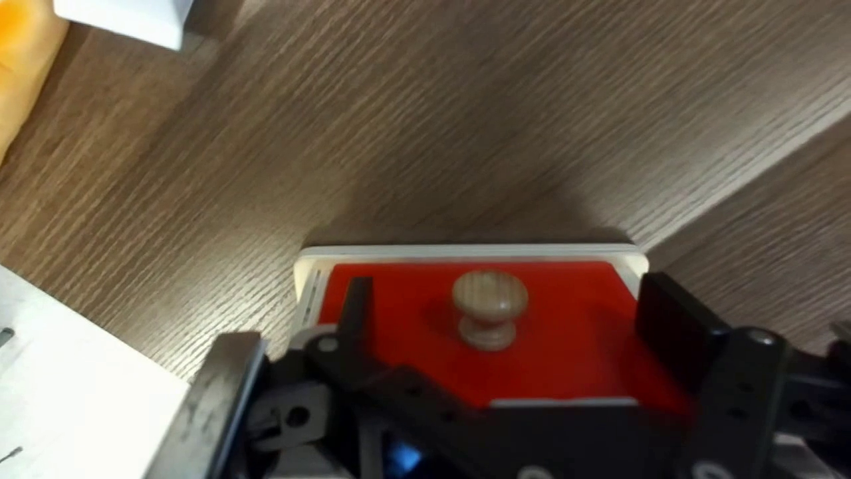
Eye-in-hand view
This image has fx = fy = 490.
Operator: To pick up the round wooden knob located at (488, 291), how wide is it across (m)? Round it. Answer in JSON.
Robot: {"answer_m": 0.02}
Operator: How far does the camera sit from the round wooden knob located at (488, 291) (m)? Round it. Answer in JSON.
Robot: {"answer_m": 0.15}
